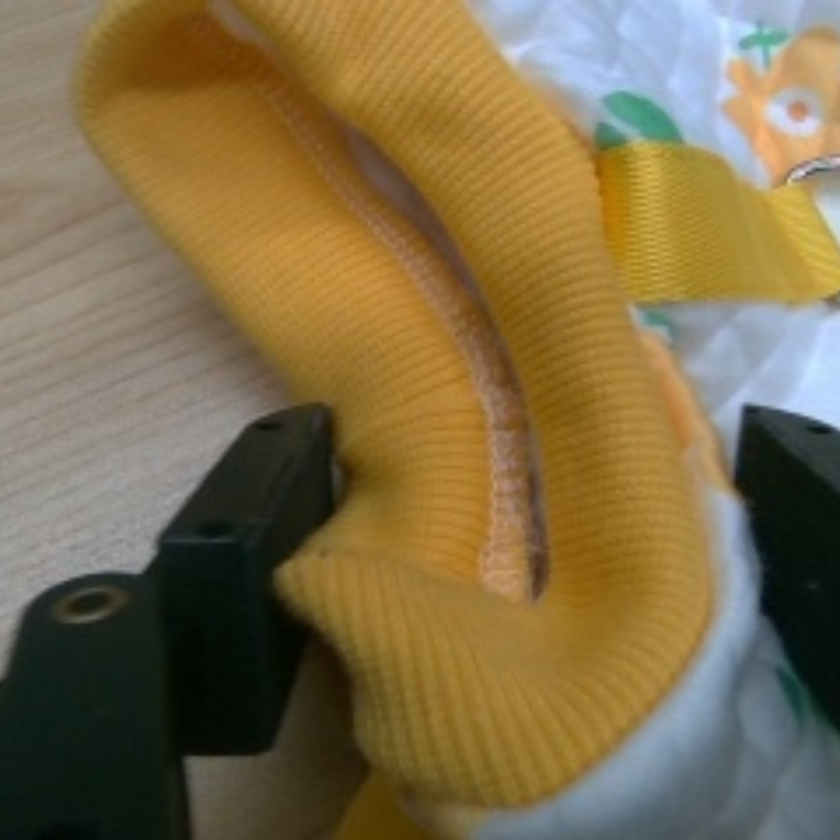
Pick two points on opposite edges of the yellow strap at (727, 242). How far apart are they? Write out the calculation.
Real size ≈ 1.6 cm
Edges: (726, 297), (729, 164)
Size in the image = sqrt((729 - 726)^2 + (297 - 164)^2) = 133 px
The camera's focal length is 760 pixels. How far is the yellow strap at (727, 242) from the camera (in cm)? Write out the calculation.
Distance = focal length * real size / size in the image = 760 * 1.6 / 133 = 9.1 cm
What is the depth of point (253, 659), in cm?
6.7
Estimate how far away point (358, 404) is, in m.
0.089
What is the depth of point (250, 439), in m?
0.084
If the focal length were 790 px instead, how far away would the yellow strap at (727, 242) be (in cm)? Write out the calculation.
Distance = focal length * real size / size in the image = 790 * 1.6 / 133 = 9.5 cm
